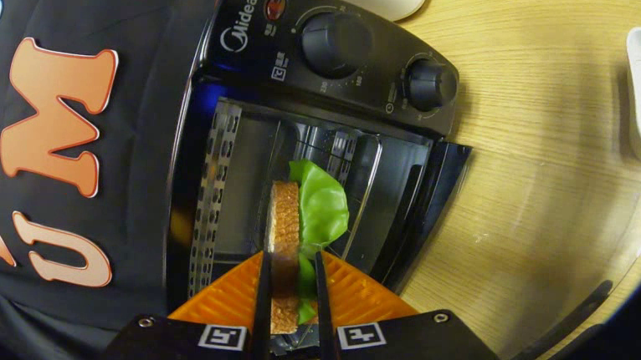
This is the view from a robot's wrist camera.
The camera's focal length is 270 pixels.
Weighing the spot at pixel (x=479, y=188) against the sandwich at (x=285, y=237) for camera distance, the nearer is the sandwich at (x=285, y=237).
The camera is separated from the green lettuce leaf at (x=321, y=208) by 144mm.
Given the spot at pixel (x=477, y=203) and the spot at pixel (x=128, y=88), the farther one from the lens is the spot at pixel (x=128, y=88).
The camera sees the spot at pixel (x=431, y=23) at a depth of 217mm.
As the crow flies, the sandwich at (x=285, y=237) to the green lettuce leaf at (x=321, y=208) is 26mm.
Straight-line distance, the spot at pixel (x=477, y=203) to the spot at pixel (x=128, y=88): 610mm.
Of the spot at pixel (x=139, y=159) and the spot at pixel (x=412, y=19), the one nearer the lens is the spot at pixel (x=412, y=19).
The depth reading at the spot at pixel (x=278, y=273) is 128mm.
